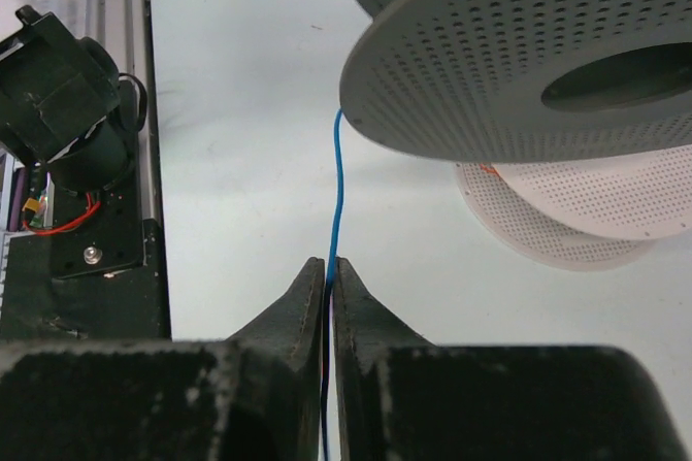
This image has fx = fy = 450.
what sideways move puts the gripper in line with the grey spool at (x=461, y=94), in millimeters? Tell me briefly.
47 millimeters to the right, approximately.
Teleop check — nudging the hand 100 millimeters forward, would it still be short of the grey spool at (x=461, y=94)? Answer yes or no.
no
